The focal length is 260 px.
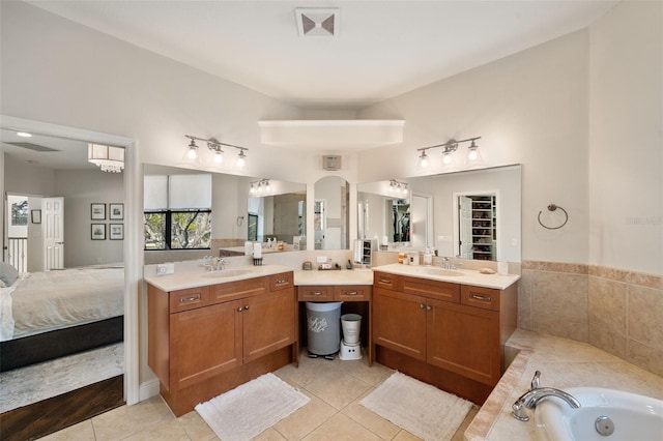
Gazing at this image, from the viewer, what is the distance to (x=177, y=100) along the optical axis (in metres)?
2.33

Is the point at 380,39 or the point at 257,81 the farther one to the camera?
the point at 257,81

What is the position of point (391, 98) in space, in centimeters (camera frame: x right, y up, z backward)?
(70, 143, -308)

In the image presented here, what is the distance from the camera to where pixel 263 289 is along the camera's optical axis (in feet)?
7.60

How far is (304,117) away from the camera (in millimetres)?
3287

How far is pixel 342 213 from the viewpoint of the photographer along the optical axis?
3316 millimetres

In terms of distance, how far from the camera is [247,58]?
7.64ft

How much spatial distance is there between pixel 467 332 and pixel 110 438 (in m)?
2.56

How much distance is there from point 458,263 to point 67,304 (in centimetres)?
399

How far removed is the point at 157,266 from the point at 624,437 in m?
3.05

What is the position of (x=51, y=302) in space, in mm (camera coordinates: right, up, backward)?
(-2794, -821, -2609)

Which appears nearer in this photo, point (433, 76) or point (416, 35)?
point (416, 35)

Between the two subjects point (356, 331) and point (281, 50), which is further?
point (356, 331)

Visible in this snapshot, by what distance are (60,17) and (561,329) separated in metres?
4.30

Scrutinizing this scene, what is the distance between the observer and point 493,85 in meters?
2.38

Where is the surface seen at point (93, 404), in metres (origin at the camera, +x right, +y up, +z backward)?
(-1.84, -1.42, -2.02)

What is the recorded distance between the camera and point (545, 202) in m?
2.14

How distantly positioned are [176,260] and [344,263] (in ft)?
5.91

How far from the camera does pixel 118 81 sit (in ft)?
6.63

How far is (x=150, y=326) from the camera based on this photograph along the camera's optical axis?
6.82ft

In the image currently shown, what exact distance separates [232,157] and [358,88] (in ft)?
5.08
